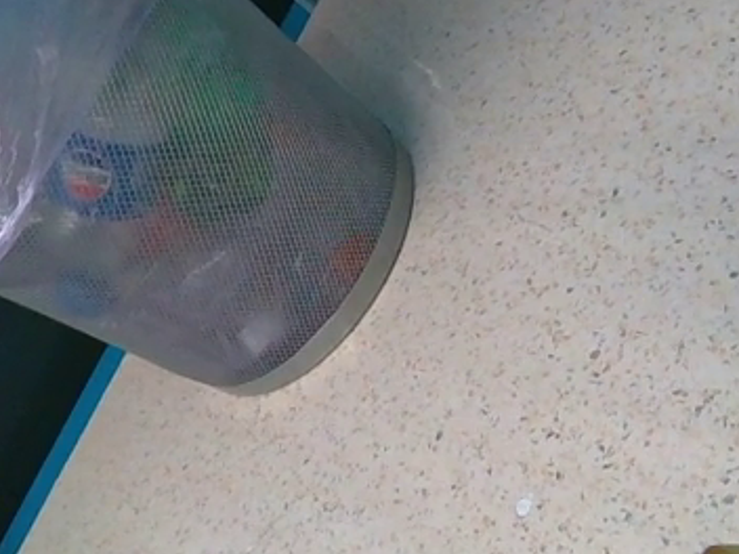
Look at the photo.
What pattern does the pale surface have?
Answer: It is covered in small brown and grey speckles.
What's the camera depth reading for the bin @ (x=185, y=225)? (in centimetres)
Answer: About 42.0 centimeters.
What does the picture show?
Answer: A mesh bin with a plastic liner and colorful rubbish inside stands on a pale speckled surface with a blue edge.
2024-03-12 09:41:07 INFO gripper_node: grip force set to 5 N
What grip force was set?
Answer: The grip force was set to 5 N.
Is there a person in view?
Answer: No, there is no person in view.
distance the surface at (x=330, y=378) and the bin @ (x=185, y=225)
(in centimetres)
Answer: About 12.8 centimeters.
